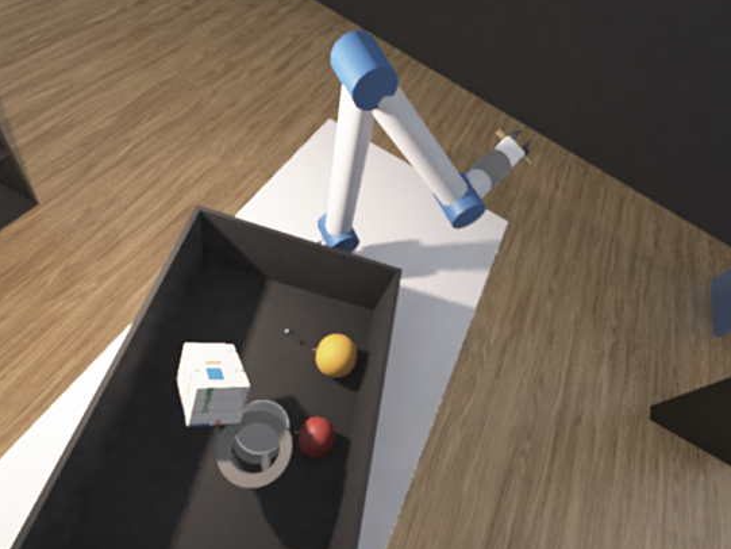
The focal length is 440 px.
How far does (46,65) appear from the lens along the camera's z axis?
7.434 ft

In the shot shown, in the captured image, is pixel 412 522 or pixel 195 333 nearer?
pixel 195 333

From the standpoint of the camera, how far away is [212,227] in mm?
858

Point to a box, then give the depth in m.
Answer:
(212, 384), 0.642 m

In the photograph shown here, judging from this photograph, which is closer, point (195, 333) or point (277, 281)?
point (195, 333)

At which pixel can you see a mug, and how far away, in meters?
(260, 436), 0.796 meters

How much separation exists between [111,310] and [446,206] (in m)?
1.47

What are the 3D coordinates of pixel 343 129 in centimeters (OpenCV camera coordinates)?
(-3.2, -21.9, 67.7)

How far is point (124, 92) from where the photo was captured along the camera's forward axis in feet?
7.58

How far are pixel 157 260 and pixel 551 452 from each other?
186.4cm

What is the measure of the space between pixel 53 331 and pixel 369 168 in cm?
128.1

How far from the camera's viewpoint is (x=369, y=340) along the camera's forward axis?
3.081 ft

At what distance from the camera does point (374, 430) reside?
689mm

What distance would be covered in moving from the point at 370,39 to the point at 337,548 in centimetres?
73.6

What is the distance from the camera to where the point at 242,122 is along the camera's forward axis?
2424 mm

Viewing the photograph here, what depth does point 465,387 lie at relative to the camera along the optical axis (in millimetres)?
1934

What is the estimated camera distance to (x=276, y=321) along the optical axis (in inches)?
36.45

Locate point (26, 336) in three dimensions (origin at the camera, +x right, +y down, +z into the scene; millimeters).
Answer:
(-1176, 214, 1594)
